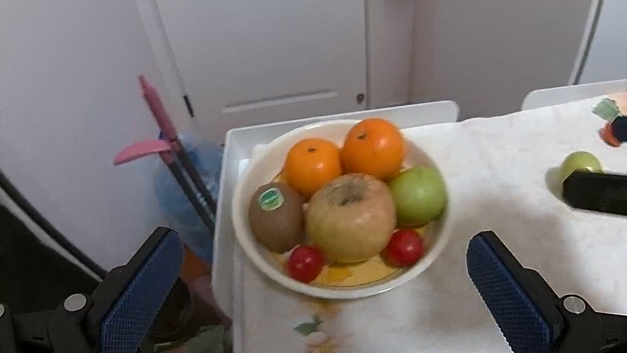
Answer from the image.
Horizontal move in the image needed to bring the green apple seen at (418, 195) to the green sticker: left.
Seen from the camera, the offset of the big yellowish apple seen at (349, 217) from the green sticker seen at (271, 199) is 6 cm to the right, 0 cm down and 4 cm back.
